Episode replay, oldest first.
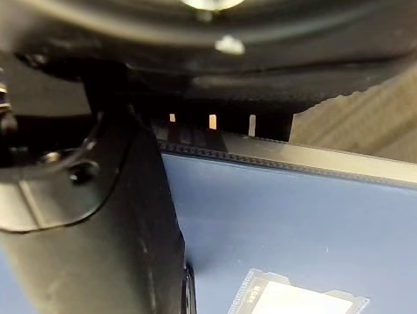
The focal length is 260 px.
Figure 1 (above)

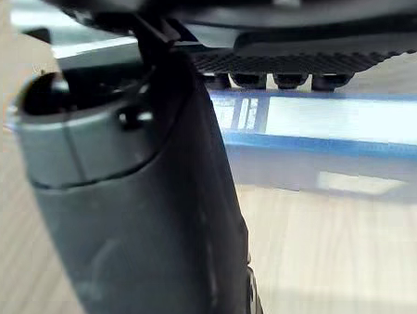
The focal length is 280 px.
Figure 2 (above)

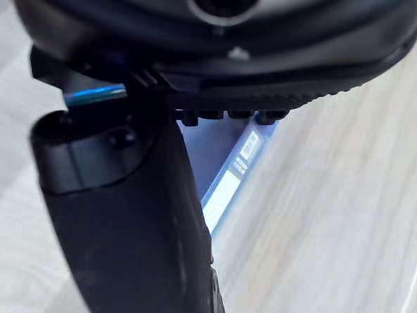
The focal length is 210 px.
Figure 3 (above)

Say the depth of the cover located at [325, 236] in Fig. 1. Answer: About 89mm from the camera.
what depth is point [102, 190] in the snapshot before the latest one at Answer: Roughly 50mm from the viewpoint.
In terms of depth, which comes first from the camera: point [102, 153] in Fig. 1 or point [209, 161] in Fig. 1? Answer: Closer: point [102, 153] in Fig. 1
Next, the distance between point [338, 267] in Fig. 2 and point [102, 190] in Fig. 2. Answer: Just about 138mm.
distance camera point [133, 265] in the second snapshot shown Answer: It's about 54mm away.
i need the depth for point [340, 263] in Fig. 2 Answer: It's about 144mm away.
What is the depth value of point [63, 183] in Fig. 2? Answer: Roughly 50mm.
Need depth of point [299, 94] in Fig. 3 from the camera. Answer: I'd estimate 65mm.
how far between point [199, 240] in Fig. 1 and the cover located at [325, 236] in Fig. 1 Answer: ~43mm
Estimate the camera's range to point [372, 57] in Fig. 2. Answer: Its depth is about 63mm.
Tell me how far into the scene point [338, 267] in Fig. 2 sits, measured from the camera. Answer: Point [338, 267] in Fig. 2 sits about 144mm away.
